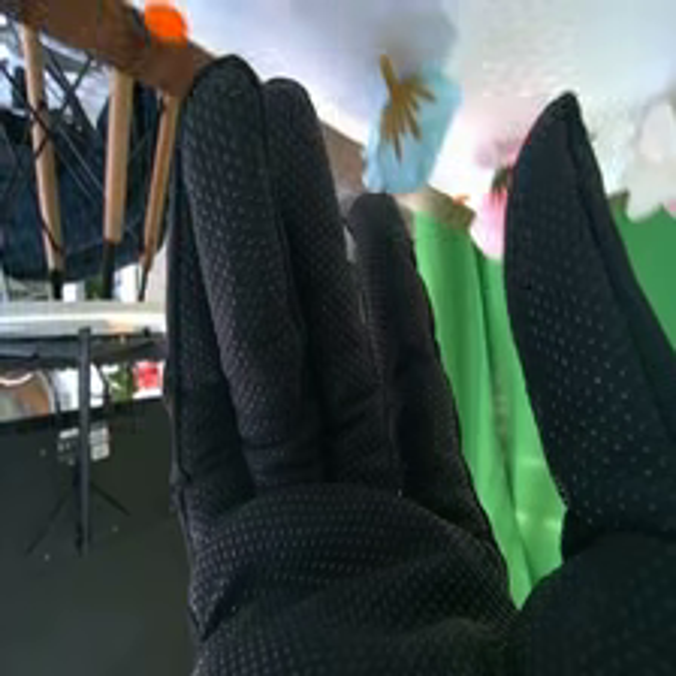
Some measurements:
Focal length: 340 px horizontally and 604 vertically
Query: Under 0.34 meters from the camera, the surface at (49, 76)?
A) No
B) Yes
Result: A
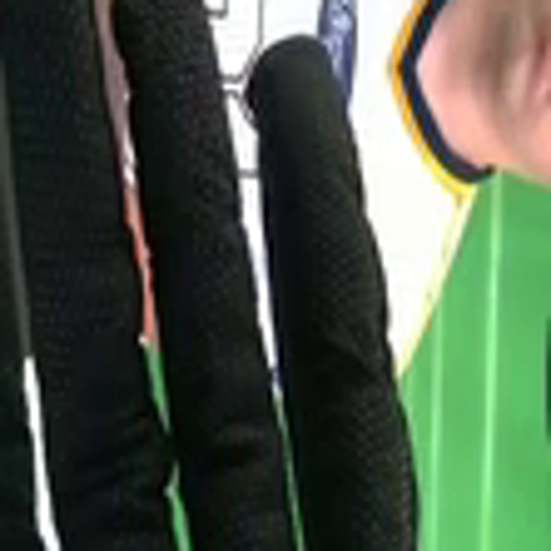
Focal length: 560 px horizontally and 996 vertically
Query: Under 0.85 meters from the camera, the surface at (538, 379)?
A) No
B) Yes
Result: A
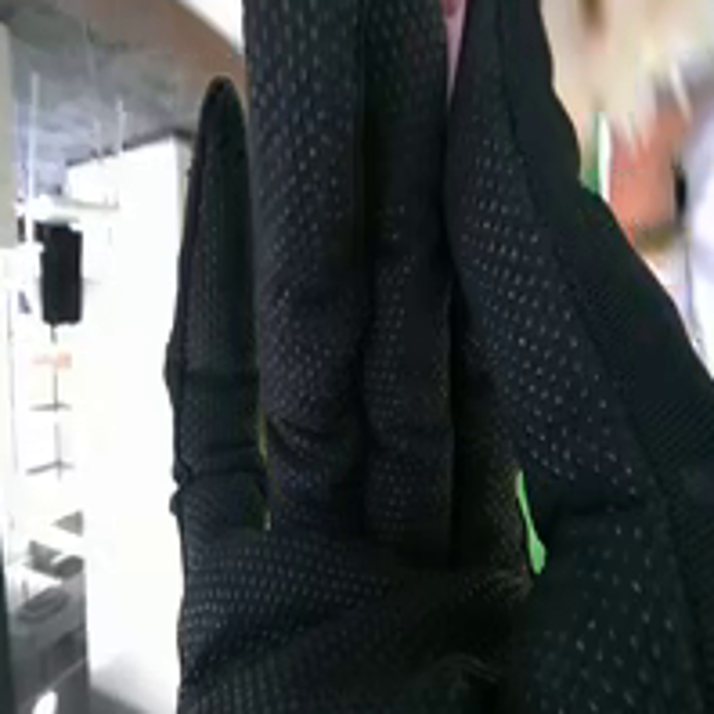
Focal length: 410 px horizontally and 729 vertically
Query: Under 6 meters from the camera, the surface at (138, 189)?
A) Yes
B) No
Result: A
